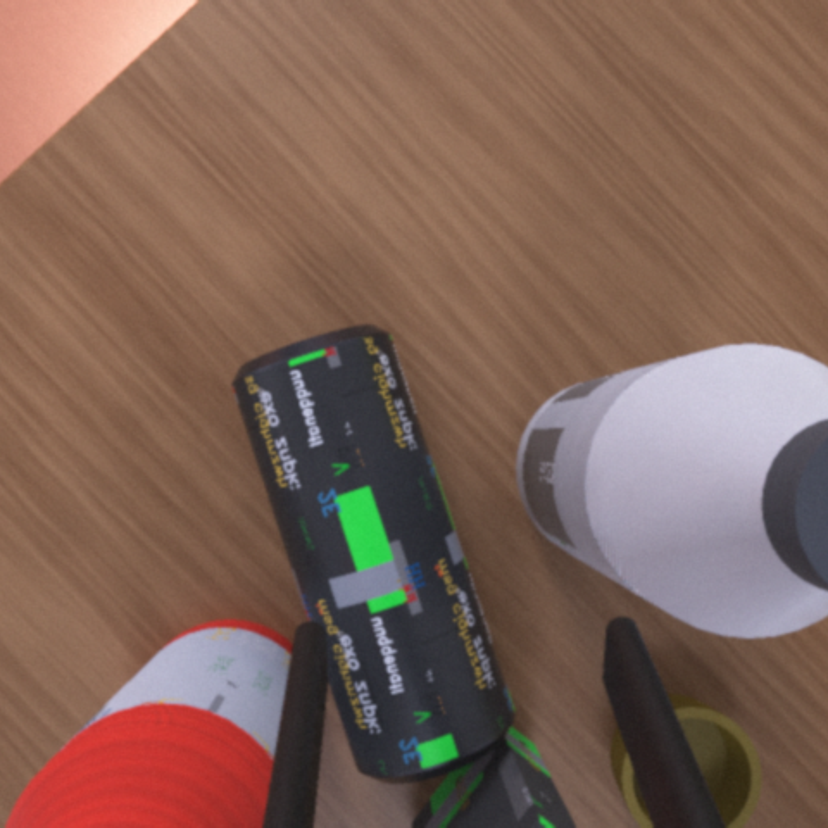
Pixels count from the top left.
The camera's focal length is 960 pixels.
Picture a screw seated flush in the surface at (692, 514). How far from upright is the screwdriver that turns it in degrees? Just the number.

63

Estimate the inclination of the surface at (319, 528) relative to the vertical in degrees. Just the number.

62

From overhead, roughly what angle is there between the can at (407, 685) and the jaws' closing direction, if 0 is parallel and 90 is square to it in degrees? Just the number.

73

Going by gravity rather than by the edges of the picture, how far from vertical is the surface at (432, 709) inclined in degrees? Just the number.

84

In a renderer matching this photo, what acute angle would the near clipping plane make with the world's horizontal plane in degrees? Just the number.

3

